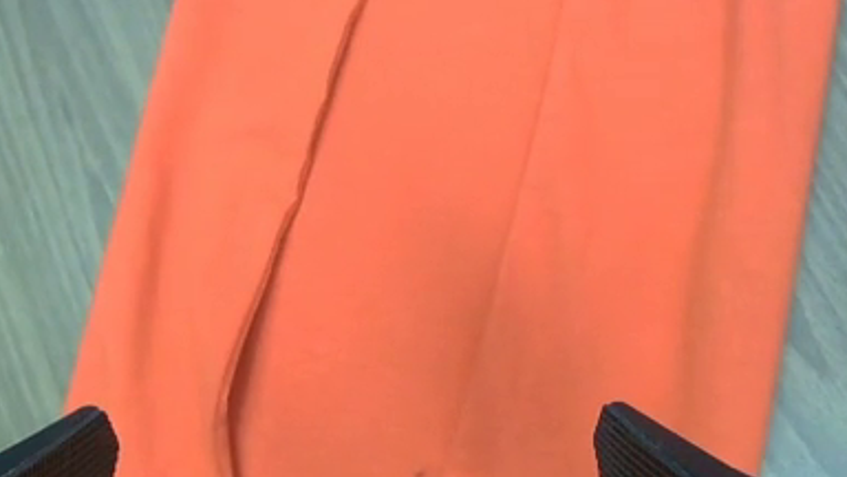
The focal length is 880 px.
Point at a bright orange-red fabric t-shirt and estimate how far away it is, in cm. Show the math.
Position in the image: (468, 186)
Edges: (135, 158), (786, 318)
Size in the image = sqrt((786 - 135)^2 + (318 - 158)^2) = 670 px
True size: about 25.1 cm
Depth = focal length * true size / size in the image = 880 * 25.1 / 670 = 33.0 cm
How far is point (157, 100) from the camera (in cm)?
35.6
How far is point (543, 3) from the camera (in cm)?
32.1
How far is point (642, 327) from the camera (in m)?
0.294
